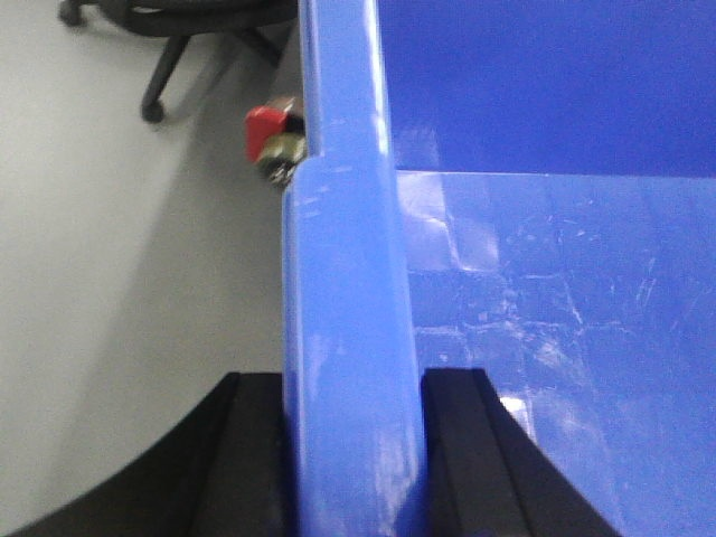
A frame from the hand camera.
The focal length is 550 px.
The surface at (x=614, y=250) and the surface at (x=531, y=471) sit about 10.5 inches from each other.
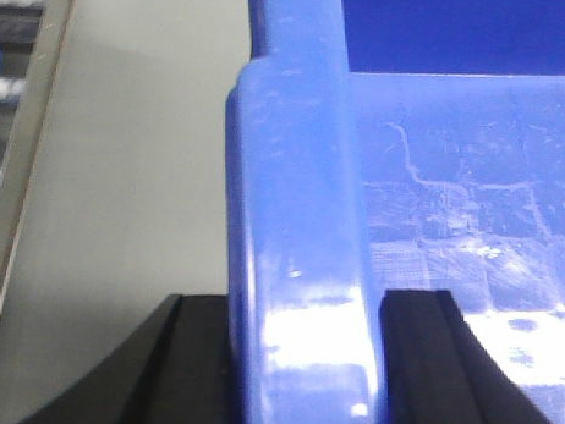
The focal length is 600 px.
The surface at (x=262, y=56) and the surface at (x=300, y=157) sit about 0.9 inches from each other.
